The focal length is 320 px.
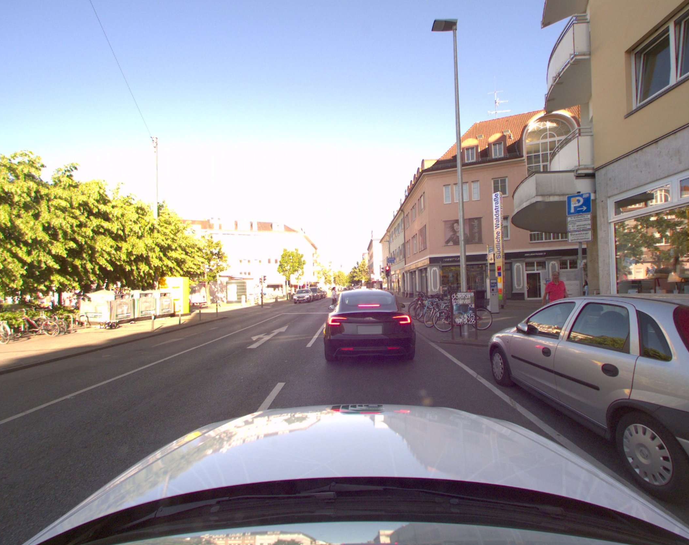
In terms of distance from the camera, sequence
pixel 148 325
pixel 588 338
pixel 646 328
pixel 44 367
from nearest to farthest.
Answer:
pixel 646 328
pixel 588 338
pixel 44 367
pixel 148 325

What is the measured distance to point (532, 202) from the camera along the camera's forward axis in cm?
882

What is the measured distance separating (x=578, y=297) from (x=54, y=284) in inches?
684

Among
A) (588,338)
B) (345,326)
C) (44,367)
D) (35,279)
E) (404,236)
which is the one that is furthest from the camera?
(404,236)

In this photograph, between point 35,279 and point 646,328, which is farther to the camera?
point 35,279

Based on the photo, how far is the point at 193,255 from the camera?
2221 centimetres

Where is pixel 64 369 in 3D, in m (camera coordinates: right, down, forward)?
(-6.03, 2.08, 6.92)

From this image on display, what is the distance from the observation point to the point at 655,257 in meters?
8.00

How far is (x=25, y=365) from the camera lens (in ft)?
24.9

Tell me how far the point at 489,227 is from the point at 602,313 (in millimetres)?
24852

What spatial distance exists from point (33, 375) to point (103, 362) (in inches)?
45.2

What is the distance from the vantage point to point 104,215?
1540 cm

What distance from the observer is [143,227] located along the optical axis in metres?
18.2

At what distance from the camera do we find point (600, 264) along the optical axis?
327 inches

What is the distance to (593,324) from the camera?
2940 mm

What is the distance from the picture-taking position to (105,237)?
600 inches

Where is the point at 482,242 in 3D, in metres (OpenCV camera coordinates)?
(11.32, -2.43, 25.61)

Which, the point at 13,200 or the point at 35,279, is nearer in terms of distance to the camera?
the point at 13,200

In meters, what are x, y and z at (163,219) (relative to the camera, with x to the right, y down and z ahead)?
(-11.21, -3.24, 20.12)

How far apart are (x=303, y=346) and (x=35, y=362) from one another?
6523 millimetres

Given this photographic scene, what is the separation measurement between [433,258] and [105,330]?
22584 millimetres

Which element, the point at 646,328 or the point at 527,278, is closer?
the point at 646,328

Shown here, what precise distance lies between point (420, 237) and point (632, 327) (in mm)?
28673
